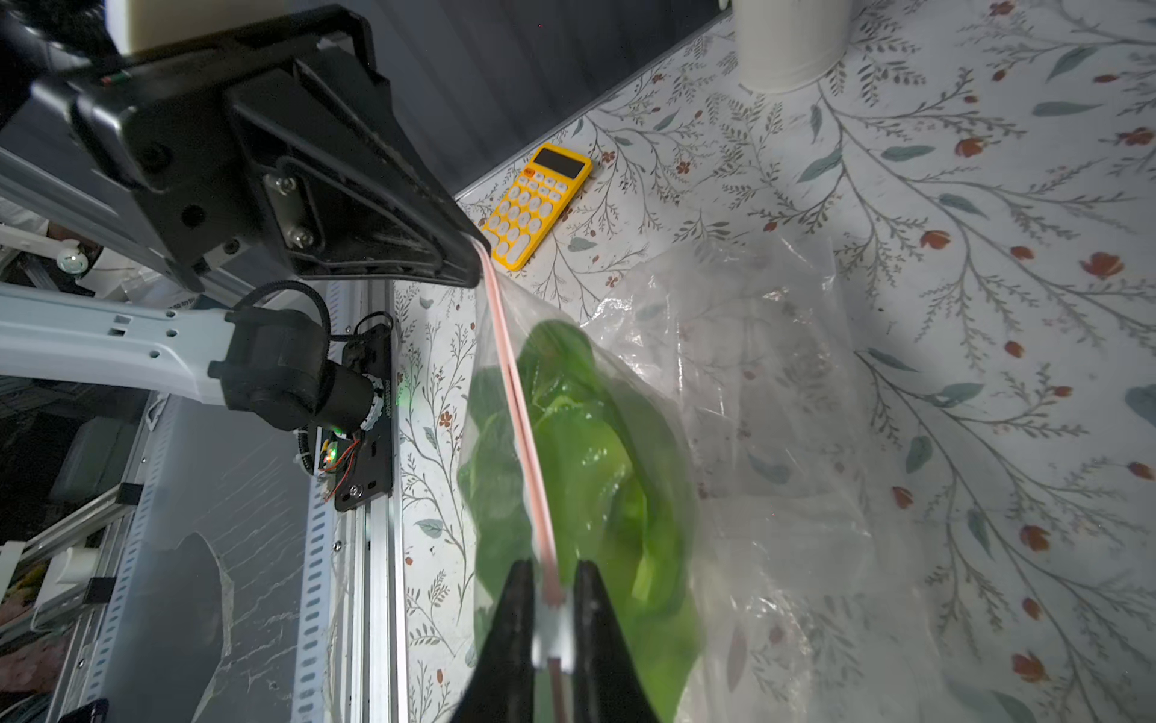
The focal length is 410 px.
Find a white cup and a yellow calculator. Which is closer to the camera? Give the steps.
White cup: at (792, 34), depth ~ 32.1 cm
Yellow calculator: at (543, 189), depth ~ 44.4 cm
Compare the depths: 32.1 < 44.4
Answer: white cup
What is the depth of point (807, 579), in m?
0.23
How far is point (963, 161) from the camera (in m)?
0.28
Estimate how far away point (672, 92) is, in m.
0.43
